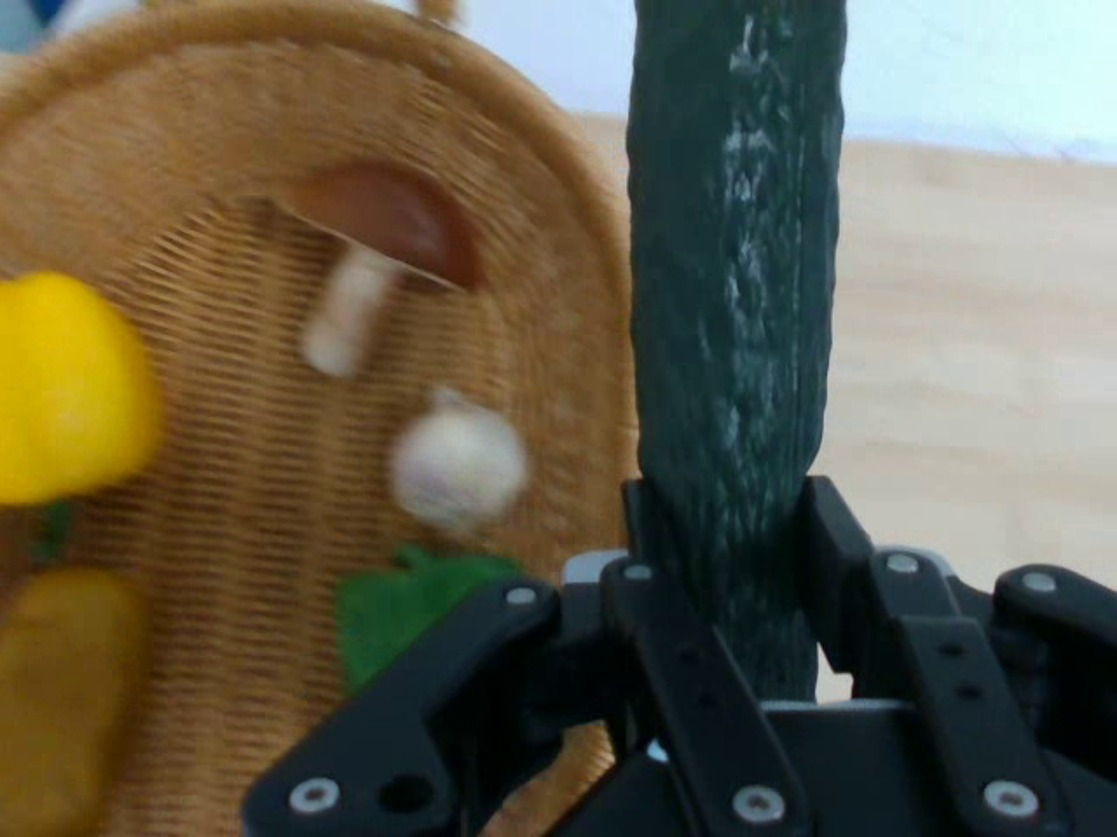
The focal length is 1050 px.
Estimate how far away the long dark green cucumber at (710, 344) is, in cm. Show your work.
True span ≈ 3.3 cm
Endpoints: (634, 341), (830, 350)
Span in pixels = √((830 - 634)² + (350 - 341)²) = 196 px
Distance from the camera = focal length × true span / span in pixels = 1050 × 3.3 / 196 = 17.7 cm
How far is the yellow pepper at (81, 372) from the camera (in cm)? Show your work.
True span ≈ 7.1 cm
Endpoints: (81, 283), (81, 494)
Span in pixels = 494 - 283 = 211 px
Distance from the camera = focal length × true span / span in pixels = 1050 × 7.1 / 211 = 35.3 cm
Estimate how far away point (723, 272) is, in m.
0.17
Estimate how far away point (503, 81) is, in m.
0.38
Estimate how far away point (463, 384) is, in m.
0.42
